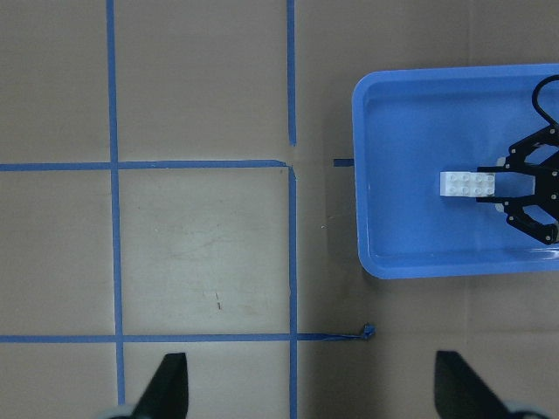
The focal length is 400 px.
Q1. How far does the bar located at (467, 183) lie from the point of view of this shot? Use inches. Digits only.
A1. 20.7

Q2. Estimate the distance that separates the bar located at (467, 183) and the tray located at (362, 175). Use inches. Digits only.
A2. 5.5

Q3. what is distance of the tray located at (362, 175) to the camera
Use inches. Digits only.
A3. 20.4

Q4. Could you estimate how far pixel (527, 131) is from the camera? Use inches. Digits only.
A4. 21.4

